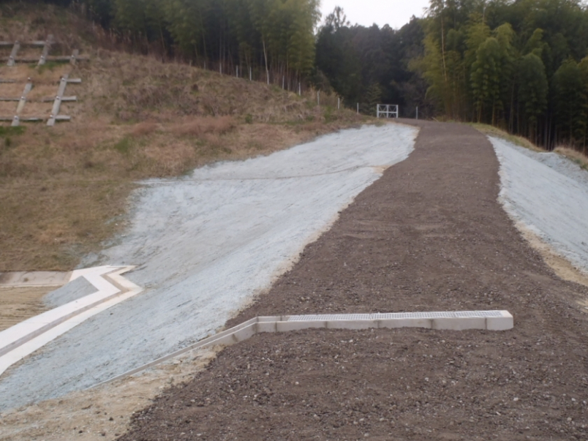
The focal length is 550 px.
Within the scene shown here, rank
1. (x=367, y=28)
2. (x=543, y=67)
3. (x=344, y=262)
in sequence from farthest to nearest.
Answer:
(x=367, y=28) → (x=543, y=67) → (x=344, y=262)

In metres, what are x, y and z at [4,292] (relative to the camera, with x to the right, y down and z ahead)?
(-6.16, 1.55, 11.78)

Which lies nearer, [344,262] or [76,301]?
[344,262]

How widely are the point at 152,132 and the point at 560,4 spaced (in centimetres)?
1794

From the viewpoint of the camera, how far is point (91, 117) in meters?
23.7

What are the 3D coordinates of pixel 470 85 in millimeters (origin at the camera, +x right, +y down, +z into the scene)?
(7436, -5688, 23230)

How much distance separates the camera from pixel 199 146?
19884 millimetres

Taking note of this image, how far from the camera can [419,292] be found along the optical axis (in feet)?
19.5

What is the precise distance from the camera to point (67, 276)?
12.7 meters

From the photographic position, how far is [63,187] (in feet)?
56.3

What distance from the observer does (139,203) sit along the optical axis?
1603cm

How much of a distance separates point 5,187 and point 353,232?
44.4ft

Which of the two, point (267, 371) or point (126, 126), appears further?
point (126, 126)

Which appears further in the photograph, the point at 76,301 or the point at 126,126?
the point at 126,126

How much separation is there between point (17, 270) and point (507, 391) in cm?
1226

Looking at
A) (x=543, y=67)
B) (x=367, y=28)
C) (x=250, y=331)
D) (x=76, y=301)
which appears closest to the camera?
(x=250, y=331)

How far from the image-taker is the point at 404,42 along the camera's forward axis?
4676cm

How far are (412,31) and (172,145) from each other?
3294cm

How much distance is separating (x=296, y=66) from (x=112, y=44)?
1099 centimetres

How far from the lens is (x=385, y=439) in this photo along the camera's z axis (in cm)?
339

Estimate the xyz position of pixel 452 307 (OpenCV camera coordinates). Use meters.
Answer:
(1.60, 0.88, 5.52)

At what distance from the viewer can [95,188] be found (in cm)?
1698

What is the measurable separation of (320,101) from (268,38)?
5178 millimetres
